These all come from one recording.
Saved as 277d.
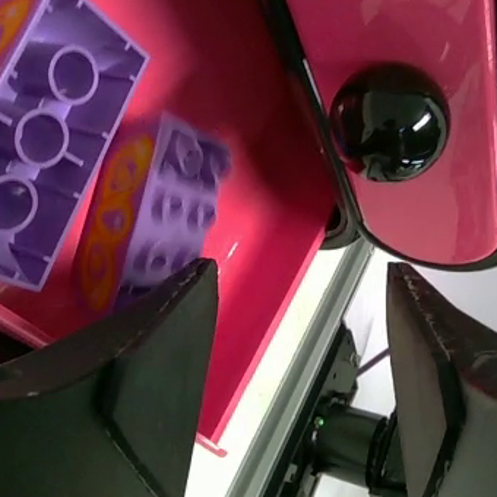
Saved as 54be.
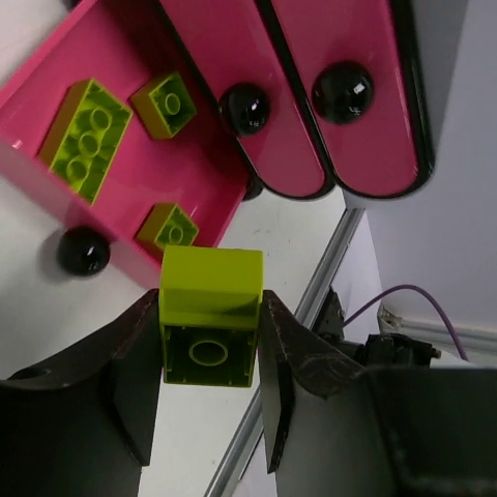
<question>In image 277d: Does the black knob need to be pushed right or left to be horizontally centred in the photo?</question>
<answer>Left</answer>
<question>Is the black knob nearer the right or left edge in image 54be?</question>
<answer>Left</answer>
